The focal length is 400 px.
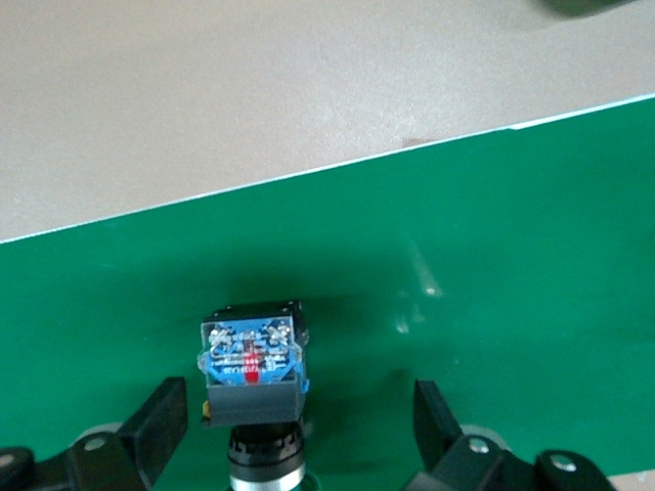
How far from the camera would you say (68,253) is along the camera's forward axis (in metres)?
0.159

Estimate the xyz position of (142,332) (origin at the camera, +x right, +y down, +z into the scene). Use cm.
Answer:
(-7.7, 3.5, 16.1)

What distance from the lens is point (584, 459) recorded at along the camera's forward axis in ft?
0.319

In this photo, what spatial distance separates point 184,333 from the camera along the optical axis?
0.161 meters

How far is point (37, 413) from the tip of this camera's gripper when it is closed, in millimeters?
114

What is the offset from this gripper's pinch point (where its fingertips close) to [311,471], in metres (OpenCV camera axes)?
(0.003, 0.035, 0.002)

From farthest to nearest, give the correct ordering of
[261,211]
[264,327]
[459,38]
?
1. [459,38]
2. [261,211]
3. [264,327]

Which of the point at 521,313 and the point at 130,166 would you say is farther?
the point at 130,166

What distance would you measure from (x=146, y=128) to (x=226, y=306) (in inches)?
5.10

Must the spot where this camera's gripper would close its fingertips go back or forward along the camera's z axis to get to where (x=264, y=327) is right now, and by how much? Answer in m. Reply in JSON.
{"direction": "back", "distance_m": 0.029}

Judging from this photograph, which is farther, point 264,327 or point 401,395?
point 401,395

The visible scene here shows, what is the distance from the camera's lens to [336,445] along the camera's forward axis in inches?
6.46

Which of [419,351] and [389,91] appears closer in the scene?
[419,351]

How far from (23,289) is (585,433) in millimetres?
238

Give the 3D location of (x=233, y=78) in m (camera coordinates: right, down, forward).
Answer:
(-0.054, -0.094, 0.220)

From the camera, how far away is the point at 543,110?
0.215 meters

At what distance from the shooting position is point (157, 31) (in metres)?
0.218

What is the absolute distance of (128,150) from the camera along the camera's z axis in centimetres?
22.7

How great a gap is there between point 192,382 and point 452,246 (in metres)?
0.119

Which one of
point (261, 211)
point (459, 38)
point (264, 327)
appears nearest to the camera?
point (264, 327)

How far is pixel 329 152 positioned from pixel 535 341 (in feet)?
0.456

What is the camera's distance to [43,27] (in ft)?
0.723

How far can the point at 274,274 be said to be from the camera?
0.158 meters

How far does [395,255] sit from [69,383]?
14.6cm

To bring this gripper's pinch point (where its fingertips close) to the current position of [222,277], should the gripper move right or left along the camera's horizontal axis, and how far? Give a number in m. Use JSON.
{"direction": "left", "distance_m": 0.032}

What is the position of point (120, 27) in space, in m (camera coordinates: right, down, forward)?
(-0.117, -0.123, 0.219)

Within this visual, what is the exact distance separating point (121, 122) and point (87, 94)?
2.5 centimetres
